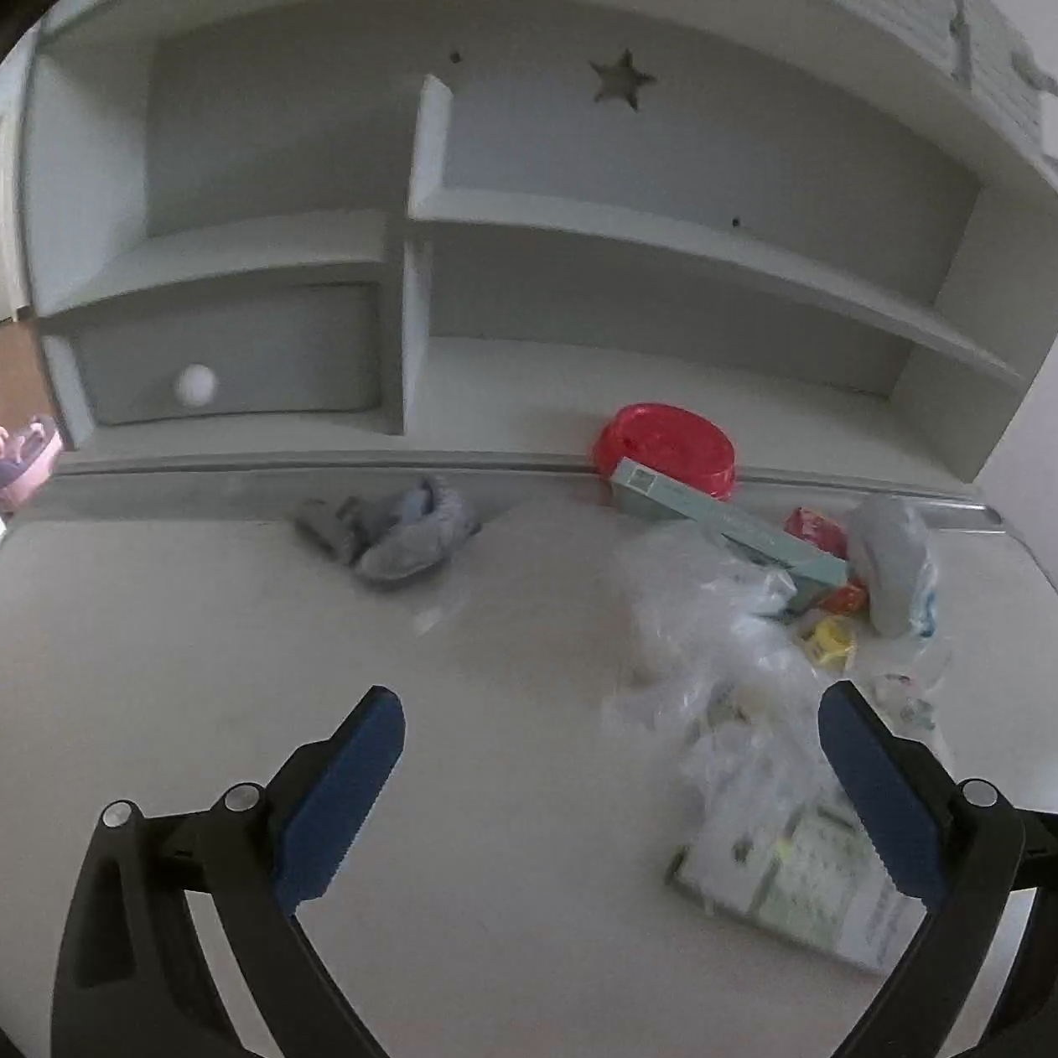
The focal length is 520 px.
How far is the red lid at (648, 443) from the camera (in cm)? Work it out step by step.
Physical size ~ 8.9 cm
Opposite edges: (599, 435), (735, 459)
Size in pixels = sqrt((735 - 599)**2 + (459 - 435)**2) = 138 px
Distance = focal length * physical size / size in pixels = 520 * 8.9 / 138 = 33.5 cm
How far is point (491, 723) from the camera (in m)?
0.204
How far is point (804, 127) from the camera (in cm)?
29.3
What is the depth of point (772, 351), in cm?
44.9
